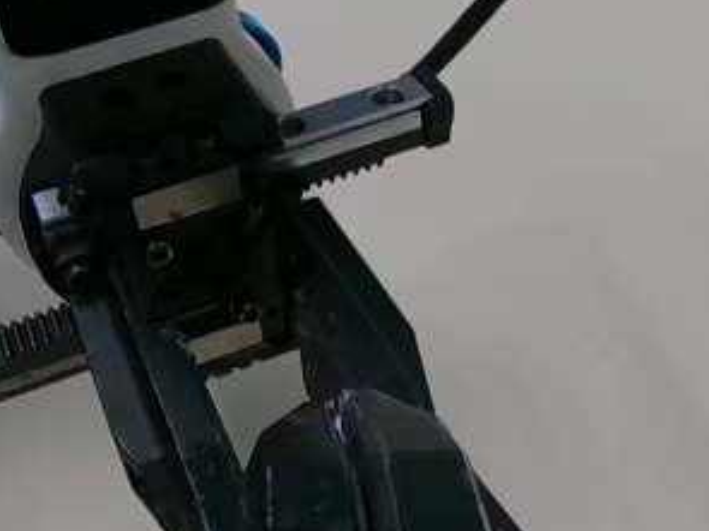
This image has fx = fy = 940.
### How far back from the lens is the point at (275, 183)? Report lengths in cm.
16.1 centimeters.

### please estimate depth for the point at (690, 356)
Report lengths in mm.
284 millimeters.

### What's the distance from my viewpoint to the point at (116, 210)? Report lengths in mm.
150 millimeters.

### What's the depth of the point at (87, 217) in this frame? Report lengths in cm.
15.0 centimeters.

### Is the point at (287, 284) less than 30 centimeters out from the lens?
Yes.

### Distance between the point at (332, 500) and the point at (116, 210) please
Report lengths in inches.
3.6 inches.

